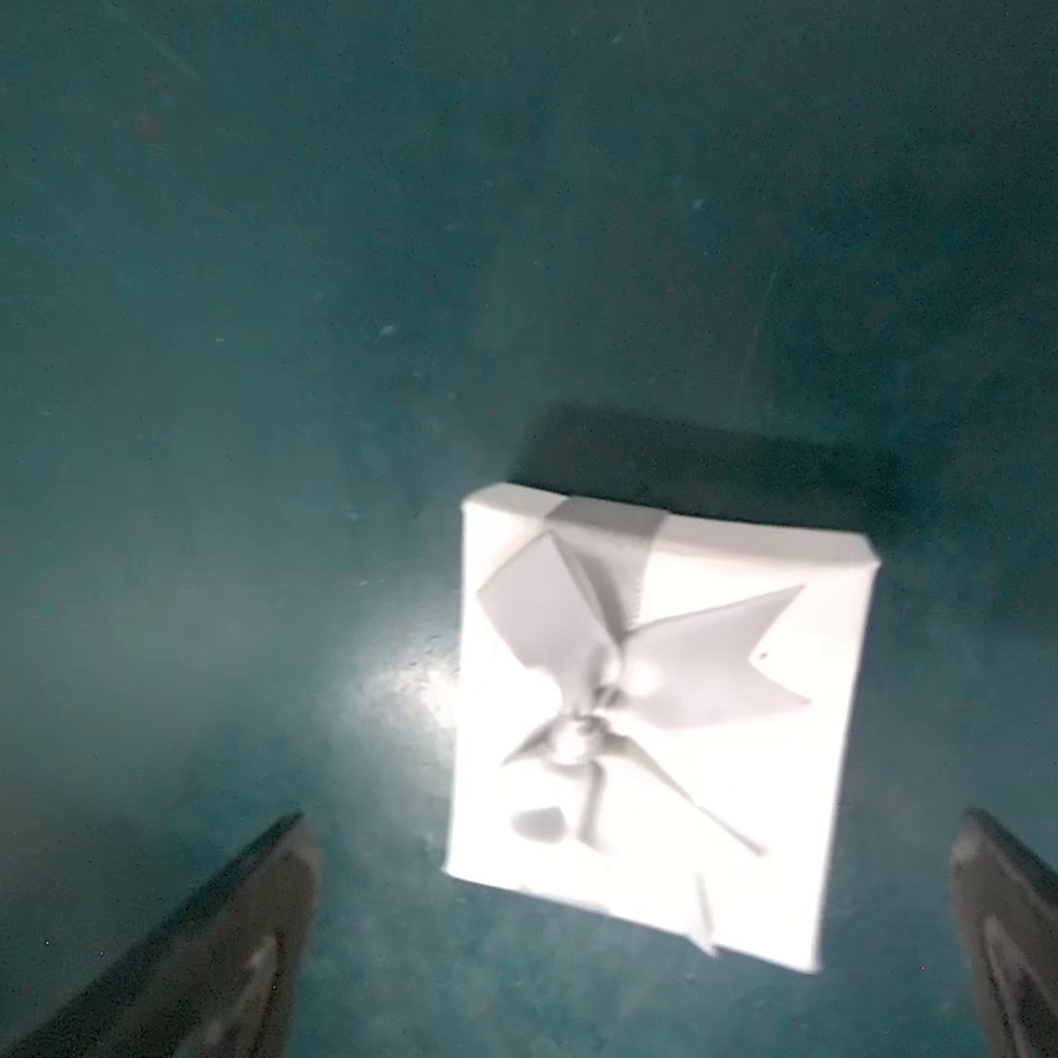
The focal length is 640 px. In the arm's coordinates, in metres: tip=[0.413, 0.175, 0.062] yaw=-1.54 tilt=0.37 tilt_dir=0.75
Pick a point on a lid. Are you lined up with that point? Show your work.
Lid: pixel (656, 723)
Going straight down, the gripper lands at: (655, 769)
Gap right in the picture ≈ -0.001 m
Gap up in the picture ≈ 0.008 m
Picture right, in the arm's axes = (cos(yaw), sin(yaw)) = (cos(-1.54), sin(-1.54)) = (0.031, -1.000)
Picture up, in the arm's axes = (-sin(yaw), cos(yaw)) = (1.000, 0.031)
Move = gap right × picture right + gap up × picture up = -0.001 × (0.031, -1.000) + 0.008 × (1.000, 0.031) = (0.008, 0.001) m
New position = tip + move = (0.413, 0.175) + (0.008, 0.001) = (0.421, 0.176) m
Distance to move = √(0.008² + 0.001²) = 0.008 m
Lined up (within 0.02 m)? 0.008 < 0.02, so yes
